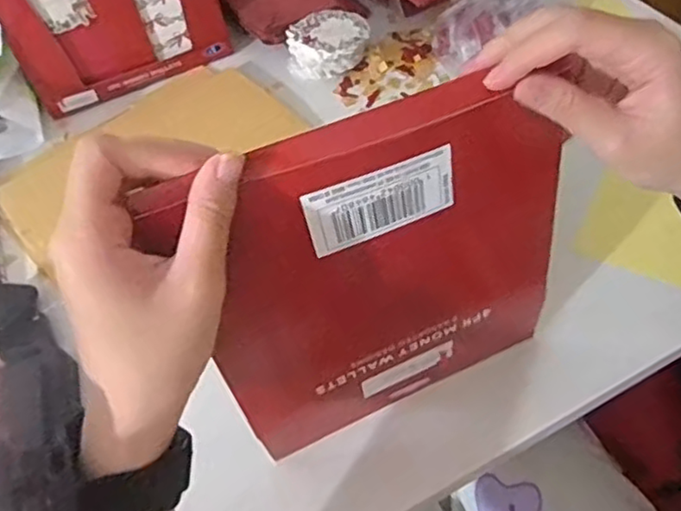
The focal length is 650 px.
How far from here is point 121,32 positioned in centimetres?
65.4

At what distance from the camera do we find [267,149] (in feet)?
0.86

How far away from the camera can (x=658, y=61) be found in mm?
245

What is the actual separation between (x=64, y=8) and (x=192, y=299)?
1.586 feet

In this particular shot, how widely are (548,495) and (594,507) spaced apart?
0.04m

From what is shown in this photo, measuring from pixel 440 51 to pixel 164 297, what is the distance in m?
0.51

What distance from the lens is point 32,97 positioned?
66.4cm

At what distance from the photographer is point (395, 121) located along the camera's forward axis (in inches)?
10.64

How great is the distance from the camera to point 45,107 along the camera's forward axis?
2.232 feet

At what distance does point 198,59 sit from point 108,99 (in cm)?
10.4

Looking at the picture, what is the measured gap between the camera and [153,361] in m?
0.25

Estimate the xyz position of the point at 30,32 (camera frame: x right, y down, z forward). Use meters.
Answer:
(-0.286, -0.211, 0.615)

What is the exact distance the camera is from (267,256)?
1.211 ft

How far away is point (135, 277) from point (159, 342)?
25mm

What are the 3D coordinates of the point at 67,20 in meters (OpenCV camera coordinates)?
(-0.256, -0.226, 0.621)

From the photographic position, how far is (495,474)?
1.692 ft

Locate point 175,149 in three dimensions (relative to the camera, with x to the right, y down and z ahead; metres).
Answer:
(-0.064, -0.043, 0.259)
